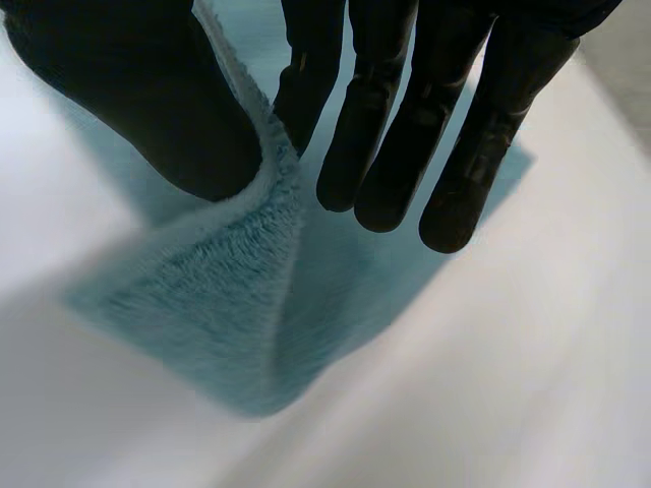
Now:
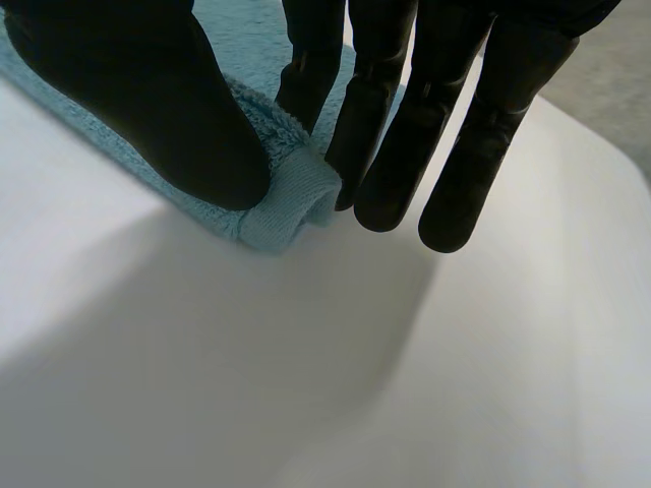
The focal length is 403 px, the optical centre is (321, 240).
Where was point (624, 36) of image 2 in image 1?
out of view
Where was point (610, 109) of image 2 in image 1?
out of view
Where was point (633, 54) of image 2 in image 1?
out of view
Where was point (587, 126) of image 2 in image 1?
out of view
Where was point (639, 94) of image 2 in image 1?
out of view
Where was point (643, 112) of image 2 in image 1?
out of view
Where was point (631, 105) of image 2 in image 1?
out of view
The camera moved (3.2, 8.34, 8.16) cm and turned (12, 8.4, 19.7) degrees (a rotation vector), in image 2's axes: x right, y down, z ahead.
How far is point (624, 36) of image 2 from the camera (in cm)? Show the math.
In image 1: out of view, so can't triangulate
Estimated depth ≈ 48.3 cm
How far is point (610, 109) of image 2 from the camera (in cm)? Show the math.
In image 1: out of view, so can't triangulate
Estimated depth ≈ 52.5 cm
